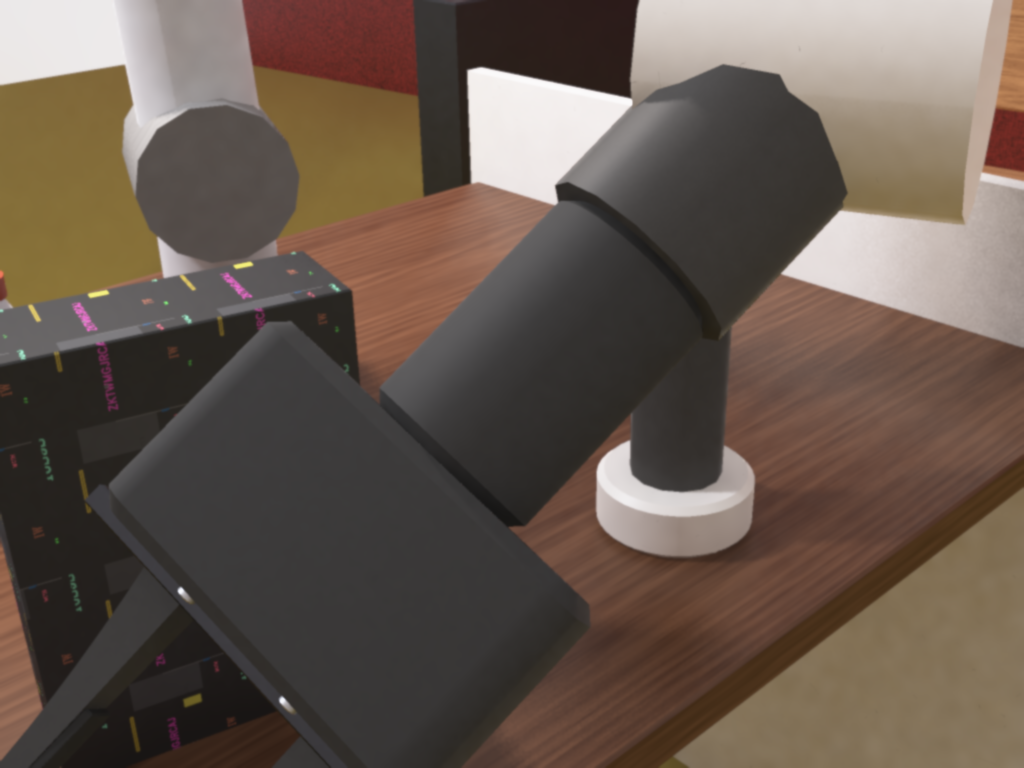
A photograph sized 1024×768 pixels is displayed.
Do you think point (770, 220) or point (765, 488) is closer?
point (770, 220)

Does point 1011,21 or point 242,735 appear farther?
point 1011,21

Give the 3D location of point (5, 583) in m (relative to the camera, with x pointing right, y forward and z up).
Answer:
(-0.290, 0.691, -0.114)

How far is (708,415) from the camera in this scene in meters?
0.682

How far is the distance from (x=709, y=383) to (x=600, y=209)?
0.404m

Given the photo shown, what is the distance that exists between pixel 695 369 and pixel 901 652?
604 mm

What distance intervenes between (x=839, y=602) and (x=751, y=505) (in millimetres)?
77

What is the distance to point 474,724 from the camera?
9.98 inches

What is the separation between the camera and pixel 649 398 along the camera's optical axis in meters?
0.682

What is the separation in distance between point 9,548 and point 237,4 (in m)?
0.403

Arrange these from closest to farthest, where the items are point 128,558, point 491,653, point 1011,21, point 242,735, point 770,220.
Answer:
point 491,653 < point 770,220 < point 128,558 < point 242,735 < point 1011,21

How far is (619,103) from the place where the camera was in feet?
3.883

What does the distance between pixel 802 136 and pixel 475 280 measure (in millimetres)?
838

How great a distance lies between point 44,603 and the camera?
1.659ft

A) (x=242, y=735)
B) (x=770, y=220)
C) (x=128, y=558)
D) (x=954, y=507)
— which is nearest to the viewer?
(x=770, y=220)

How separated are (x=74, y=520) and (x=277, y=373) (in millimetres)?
266

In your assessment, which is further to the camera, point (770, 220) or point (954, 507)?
point (954, 507)

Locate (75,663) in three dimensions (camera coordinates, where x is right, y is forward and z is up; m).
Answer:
(-0.189, 0.524, -0.121)

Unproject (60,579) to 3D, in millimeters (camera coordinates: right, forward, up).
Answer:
(-189, 505, -82)

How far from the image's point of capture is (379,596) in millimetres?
257

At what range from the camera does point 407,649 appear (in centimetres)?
25.4

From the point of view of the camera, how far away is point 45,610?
0.507 meters

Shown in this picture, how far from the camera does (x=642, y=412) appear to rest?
690mm
